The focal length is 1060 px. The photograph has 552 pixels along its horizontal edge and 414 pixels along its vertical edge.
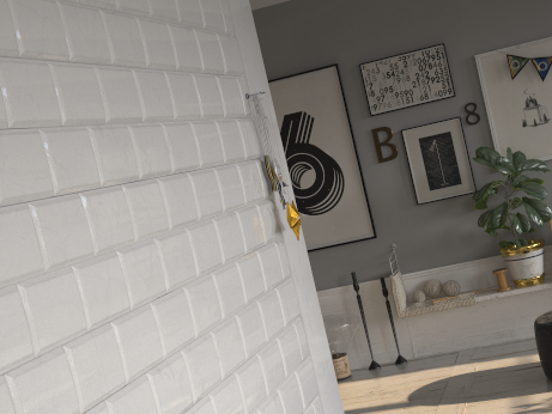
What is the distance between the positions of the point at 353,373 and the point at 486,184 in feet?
5.36

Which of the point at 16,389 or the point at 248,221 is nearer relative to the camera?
the point at 16,389

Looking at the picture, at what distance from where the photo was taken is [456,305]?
275 inches

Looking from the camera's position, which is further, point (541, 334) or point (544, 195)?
point (544, 195)

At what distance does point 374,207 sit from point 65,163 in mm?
5595

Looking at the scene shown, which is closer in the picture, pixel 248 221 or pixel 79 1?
pixel 79 1

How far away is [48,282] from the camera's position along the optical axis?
5.66ft

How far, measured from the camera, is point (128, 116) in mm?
2193

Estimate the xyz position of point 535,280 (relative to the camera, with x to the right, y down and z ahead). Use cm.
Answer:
(170, 48, 685)

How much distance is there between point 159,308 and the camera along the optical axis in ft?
6.99

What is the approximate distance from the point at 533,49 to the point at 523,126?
51cm

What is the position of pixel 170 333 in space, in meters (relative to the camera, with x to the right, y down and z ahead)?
(-0.21, 0.26, 2.15)

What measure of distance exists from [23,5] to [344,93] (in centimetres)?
555

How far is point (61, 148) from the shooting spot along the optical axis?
1868 mm

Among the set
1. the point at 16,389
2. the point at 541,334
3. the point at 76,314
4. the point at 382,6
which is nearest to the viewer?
the point at 16,389

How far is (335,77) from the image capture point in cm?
732

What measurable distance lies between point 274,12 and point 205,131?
4.92 m

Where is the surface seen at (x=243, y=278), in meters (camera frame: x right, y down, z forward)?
(-0.08, 0.18, 2.67)

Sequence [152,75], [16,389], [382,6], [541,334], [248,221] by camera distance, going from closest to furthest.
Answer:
1. [16,389]
2. [152,75]
3. [248,221]
4. [541,334]
5. [382,6]

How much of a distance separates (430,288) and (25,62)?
5.62 metres

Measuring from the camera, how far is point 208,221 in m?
2.53

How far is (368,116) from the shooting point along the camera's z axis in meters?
7.31

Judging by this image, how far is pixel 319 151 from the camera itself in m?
7.40
